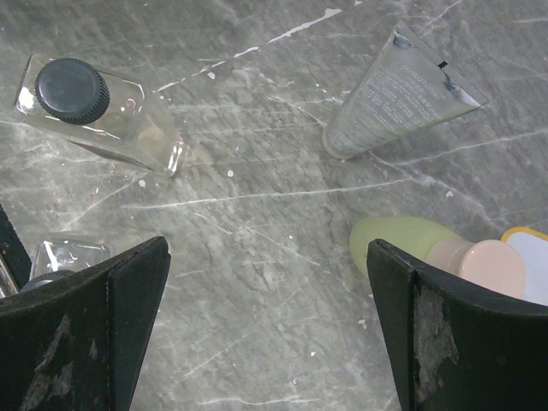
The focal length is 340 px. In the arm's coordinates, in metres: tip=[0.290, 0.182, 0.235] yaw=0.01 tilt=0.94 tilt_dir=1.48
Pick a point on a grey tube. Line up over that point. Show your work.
Grey tube: at (409, 92)
Going straight down, the gripper lands at: (249, 229)
Offset right in the picture ≈ 0.103 m
Offset up in the picture ≈ 0.099 m
Picture right, in the arm's axes = (cos(yaw), sin(yaw)) = (cos(0.01), sin(0.01)) = (1.000, 0.010)
Picture up, in the arm's axes = (-sin(yaw), cos(yaw)) = (-0.010, 1.000)
Move = offset right · picture right + offset up · picture up = 0.103 · (1.000, 0.010) + 0.099 · (-0.010, 1.000) = (0.102, 0.100) m
Goal = tip + move = (0.290, 0.182) + (0.102, 0.100) = (0.392, 0.282) m
Length of the move = √(0.102² + 0.100²) = 0.143 m
Lined up to begin with (within 0.02 m)? 0.143 ≥ 0.02, so no
